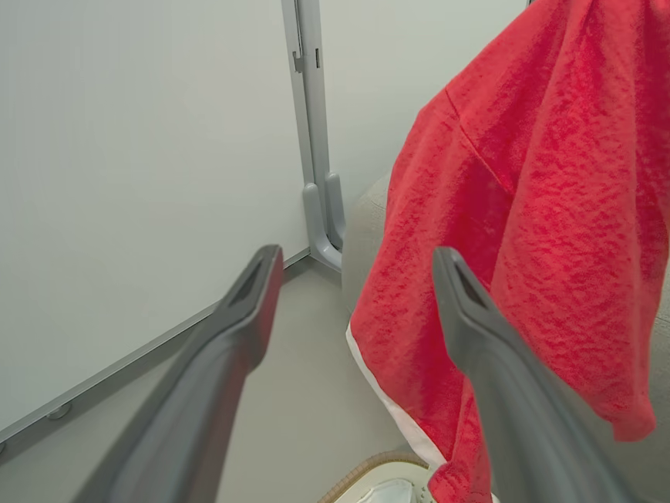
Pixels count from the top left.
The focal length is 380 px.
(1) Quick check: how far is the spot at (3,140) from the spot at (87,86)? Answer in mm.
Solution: It comes to 120 mm.
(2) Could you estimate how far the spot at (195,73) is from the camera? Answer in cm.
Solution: It's 57.4 cm away.
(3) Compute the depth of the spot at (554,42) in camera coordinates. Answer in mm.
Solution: 164 mm from the camera.
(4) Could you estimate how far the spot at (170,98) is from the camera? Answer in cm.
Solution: Its depth is about 56.1 cm.
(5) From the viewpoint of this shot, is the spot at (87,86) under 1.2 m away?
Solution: Yes
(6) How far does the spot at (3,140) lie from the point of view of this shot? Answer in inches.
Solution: I'd estimate 17.5 in.
